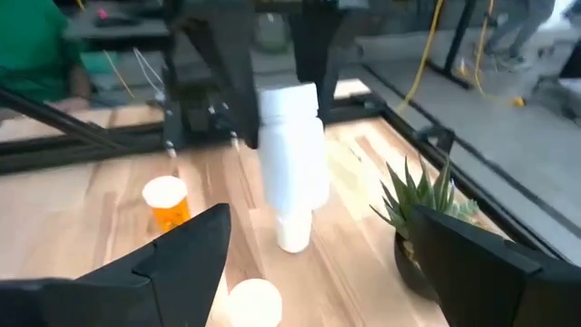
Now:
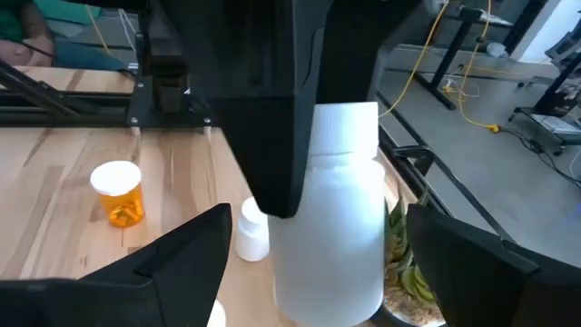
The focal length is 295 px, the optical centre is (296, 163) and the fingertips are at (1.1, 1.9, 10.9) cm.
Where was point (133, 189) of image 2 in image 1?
[181, 200]
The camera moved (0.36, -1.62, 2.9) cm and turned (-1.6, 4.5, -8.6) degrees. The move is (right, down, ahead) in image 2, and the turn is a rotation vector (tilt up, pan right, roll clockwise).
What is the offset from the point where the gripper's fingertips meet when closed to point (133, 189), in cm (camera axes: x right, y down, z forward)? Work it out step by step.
In image 1: (181, 200)
Lens distortion: small
With the camera's turn undone = (181, 200) rotated by (1.6, -4.5, 8.6) degrees = (150, 173)
Shift in x = 150 − 133 = 17 px
Pixels from centre = 150 − 296 = -146 px
Depth = (focal length × move right − pixels from centre × move ahead) / shift = (295 × 0.36 − (-146) × 2.9) / 17 = (106.2 − (-423.4)) / 17 = 529.6 / 17 = 31.2 cm
Right of the camera = (x − centre x) × depth / focal length = (133 − 296) × 31.2 / 295 = -17.2 cm
Down from the camera = (y − centre y) × depth / focal length = (189 − 163) × 31.2 / 295 = 2.7 cm
Offset = (right, down, depth) − fingertips = (-17.2, 2.7, 31.2) − (1.1, 1.9, 10.9) = (-18.3, 0.8, 20.3) cm
Between the fingers? no
